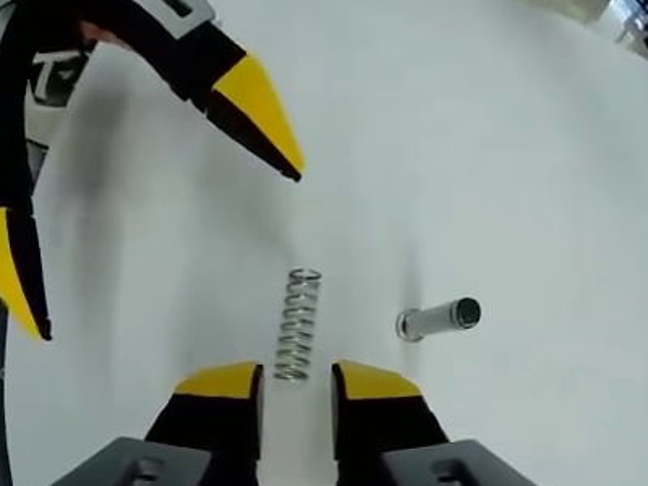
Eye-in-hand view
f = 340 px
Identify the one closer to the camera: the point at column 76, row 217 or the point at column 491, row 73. the point at column 76, row 217
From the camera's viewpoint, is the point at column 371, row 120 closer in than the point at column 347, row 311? no
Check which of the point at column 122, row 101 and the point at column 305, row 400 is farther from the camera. the point at column 122, row 101
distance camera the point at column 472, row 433 approximately 14.8 centimetres
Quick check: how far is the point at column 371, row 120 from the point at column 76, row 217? approximately 18.8 centimetres
